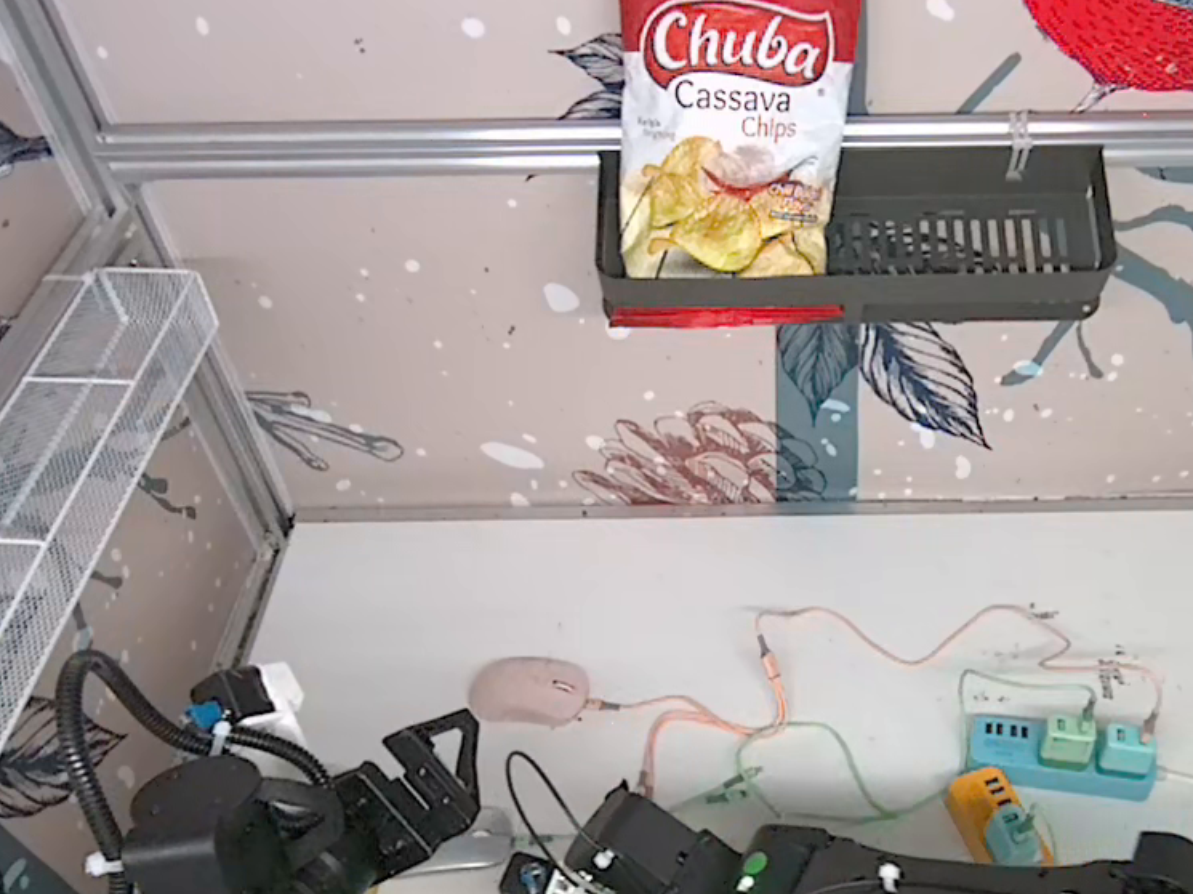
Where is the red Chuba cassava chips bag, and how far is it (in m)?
(731, 215), 0.884 m
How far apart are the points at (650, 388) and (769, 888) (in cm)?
66.4
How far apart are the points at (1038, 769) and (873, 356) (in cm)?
43.7
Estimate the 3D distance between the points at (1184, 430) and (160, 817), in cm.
103.3
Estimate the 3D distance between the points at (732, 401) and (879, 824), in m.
0.460
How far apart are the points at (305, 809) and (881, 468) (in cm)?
75.8
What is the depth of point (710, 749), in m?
1.050
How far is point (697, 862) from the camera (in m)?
0.691
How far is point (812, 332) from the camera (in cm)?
113.2
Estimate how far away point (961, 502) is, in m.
1.276
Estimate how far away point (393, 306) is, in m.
1.099
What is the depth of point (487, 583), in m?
1.204
